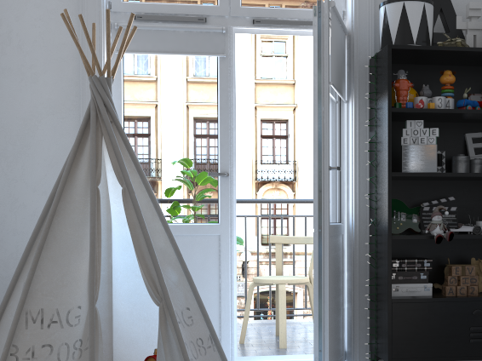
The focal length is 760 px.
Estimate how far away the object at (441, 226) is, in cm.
363.3
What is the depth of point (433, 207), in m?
3.885
